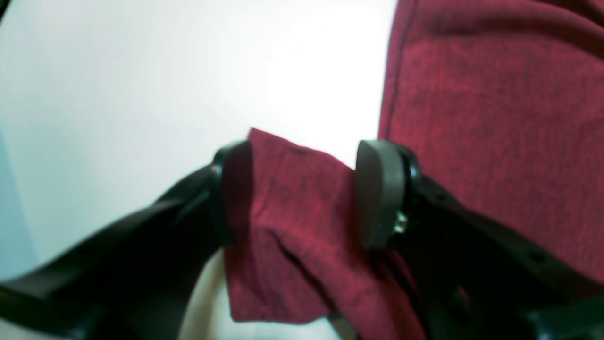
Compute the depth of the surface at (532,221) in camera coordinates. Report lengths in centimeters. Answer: The surface at (532,221) sits about 13.1 centimetres away.
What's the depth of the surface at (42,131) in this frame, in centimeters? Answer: Maybe 15.1 centimetres.
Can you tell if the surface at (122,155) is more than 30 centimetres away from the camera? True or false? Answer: False.
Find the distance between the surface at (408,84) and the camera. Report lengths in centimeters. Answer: Roughly 14.0 centimetres.
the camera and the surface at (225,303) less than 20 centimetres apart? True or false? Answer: True.
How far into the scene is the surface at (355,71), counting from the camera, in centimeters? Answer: It's 14.3 centimetres away.
